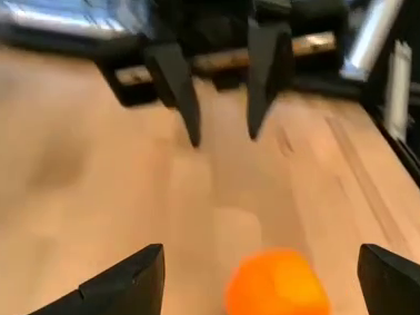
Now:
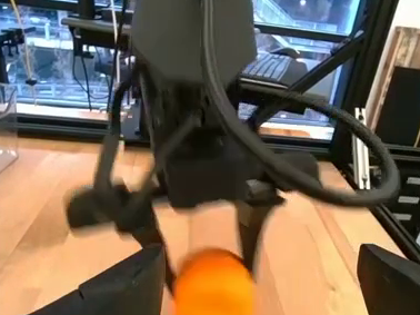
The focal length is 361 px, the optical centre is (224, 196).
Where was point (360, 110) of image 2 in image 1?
[402, 45]
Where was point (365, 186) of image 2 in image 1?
[396, 133]
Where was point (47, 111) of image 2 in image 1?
[43, 19]
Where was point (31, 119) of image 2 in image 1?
[21, 28]
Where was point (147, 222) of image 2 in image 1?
moved
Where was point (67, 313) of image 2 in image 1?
on the gripper
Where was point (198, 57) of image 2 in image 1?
moved
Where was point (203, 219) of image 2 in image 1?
[227, 162]
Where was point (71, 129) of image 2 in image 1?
[73, 43]
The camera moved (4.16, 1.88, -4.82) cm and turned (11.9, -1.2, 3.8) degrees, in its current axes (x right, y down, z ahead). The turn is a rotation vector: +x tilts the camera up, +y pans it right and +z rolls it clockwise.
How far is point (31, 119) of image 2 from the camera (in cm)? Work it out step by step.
Same point in image 1: (21, 28)
Lens distortion: small
With the camera's turn undone = (21, 28) rotated by (-11.9, 1.2, -3.8) degrees = (36, 126)
Disparity in y = 126 - 119 = 7 px, too small to triangulate
Depth by eye ≈ 67.9 cm
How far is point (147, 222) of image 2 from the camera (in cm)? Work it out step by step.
Same point in image 1: it moved, so can't triangulate
Depth by eye ≈ 25.9 cm
